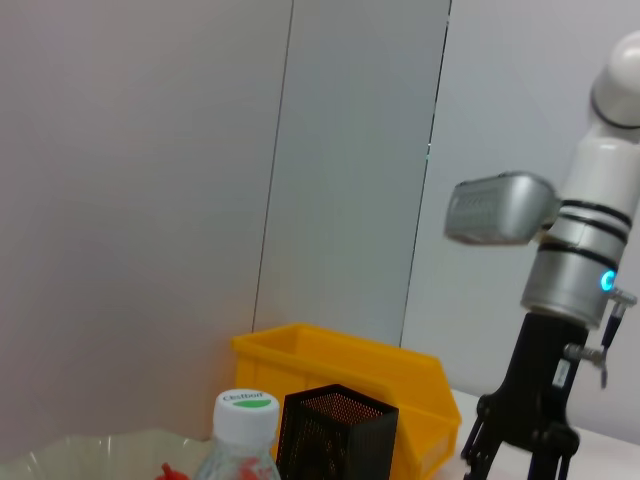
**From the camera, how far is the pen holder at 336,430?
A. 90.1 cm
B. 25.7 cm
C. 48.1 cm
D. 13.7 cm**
C

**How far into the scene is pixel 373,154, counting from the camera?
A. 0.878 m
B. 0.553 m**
A

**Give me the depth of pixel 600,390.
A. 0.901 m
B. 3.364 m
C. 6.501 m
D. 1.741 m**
A

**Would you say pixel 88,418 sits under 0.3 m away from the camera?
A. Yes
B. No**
B

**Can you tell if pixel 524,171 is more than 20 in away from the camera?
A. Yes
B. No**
A

